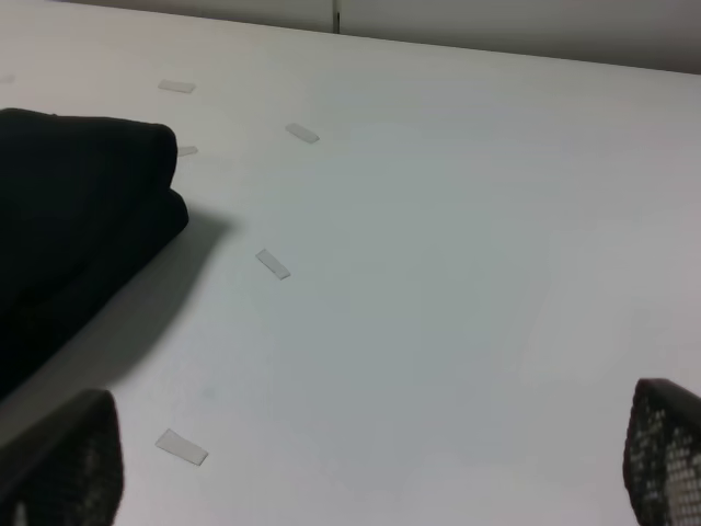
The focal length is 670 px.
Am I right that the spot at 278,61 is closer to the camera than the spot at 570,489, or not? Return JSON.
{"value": false}

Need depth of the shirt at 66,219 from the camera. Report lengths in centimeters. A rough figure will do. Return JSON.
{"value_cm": 38}

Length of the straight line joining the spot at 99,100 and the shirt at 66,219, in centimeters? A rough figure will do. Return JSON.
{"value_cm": 26}

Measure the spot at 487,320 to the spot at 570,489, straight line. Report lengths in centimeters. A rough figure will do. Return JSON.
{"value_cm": 12}

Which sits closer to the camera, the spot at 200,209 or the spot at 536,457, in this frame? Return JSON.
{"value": "spot at 536,457"}

